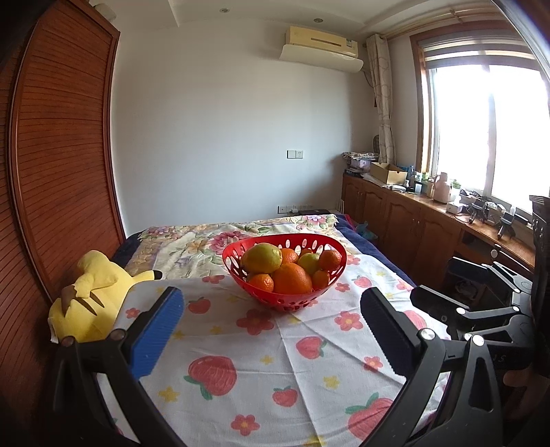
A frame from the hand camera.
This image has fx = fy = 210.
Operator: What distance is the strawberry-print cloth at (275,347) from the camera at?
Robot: 31 cm
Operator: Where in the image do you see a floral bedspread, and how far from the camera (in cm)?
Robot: (206,241), 124 cm
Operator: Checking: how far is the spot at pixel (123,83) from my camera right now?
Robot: 137 cm
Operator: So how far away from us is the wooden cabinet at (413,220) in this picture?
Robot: 135 cm
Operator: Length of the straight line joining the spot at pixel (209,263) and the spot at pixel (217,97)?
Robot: 162 cm
